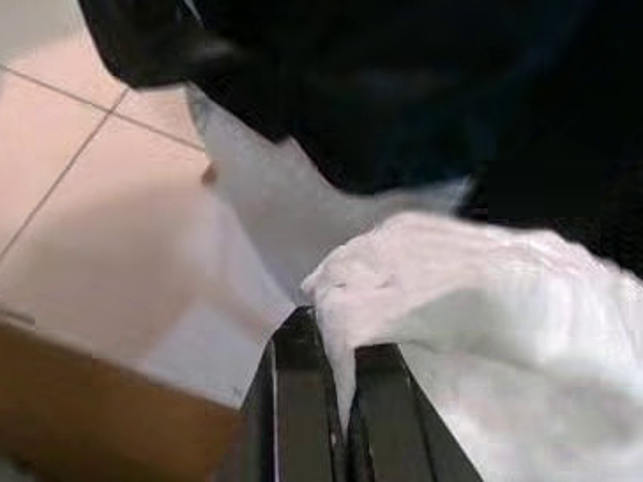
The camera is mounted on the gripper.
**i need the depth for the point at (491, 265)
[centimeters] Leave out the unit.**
11.0

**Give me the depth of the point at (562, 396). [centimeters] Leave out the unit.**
11.5

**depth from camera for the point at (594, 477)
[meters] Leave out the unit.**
0.118

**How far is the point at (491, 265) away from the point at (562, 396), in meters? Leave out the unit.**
0.024

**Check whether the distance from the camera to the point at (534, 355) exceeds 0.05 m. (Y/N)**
Y

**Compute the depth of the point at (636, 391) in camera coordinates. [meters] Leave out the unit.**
0.117

